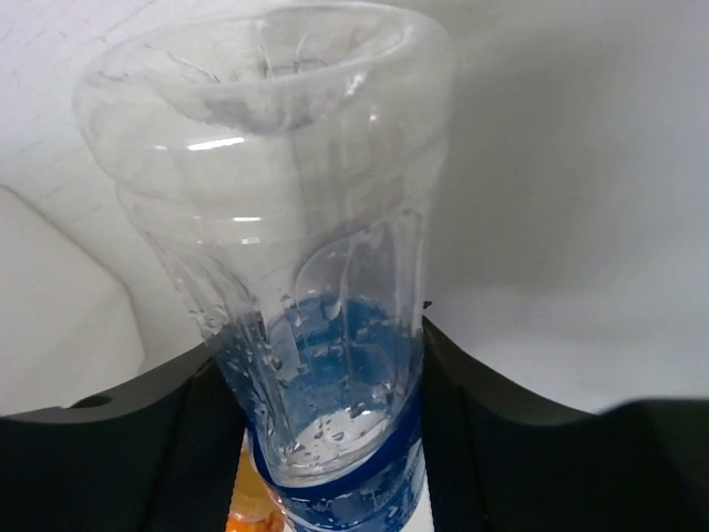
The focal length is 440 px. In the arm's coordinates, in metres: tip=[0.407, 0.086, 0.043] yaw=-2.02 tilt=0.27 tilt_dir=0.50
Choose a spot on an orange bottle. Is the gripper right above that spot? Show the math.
Orange bottle: pixel (255, 512)
Spot straight below the gripper: (336, 320)
Error right in the picture: about -0.061 m
Error up in the picture: about -0.204 m
Picture right, in the arm's axes = (cos(yaw), sin(yaw)) = (cos(-2.02), sin(-2.02)) = (-0.434, -0.901)
Picture up, in the arm's axes = (-sin(yaw), cos(yaw)) = (0.901, -0.434)
Move = error right * picture right + error up * picture up = -0.061 * (-0.434, -0.901) + (-0.204) * (0.901, -0.434) = (-0.157, 0.143) m
Goal = tip + move = (0.407, 0.086) + (-0.157, 0.143) = (0.250, 0.229) m
Length of the move = sqrt((-0.157)^2 + 0.143^2) = 0.212 m
Lined up (within 0.02 m)? 0.212 >= 0.02, so no
